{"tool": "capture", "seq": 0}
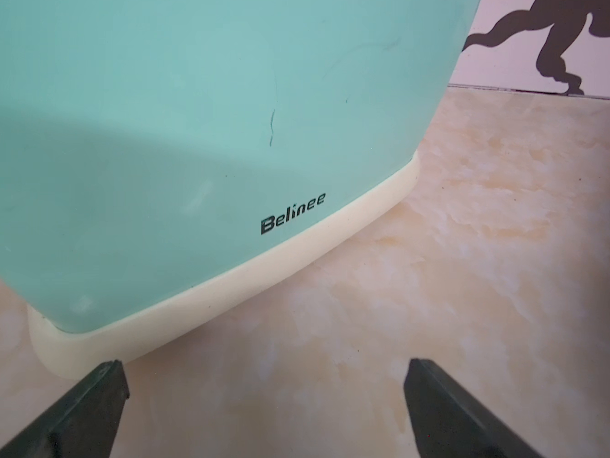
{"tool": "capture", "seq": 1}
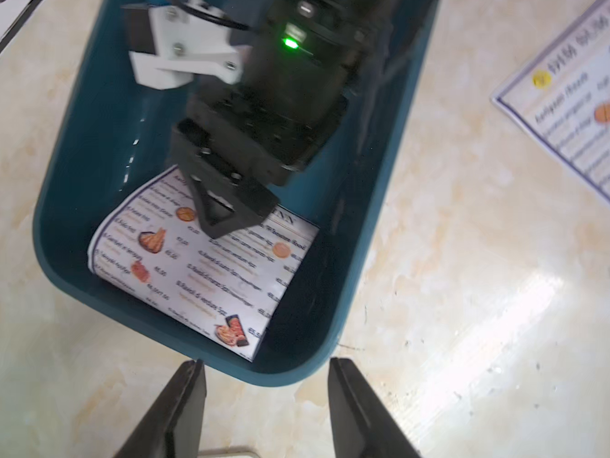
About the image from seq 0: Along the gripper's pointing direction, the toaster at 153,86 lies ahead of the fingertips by 3 cm.
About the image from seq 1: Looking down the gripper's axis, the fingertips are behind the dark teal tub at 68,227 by 16 cm.
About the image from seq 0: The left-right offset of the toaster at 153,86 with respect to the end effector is 3 cm to the left.
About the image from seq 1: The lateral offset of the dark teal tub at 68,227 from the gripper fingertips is 16 cm to the left.
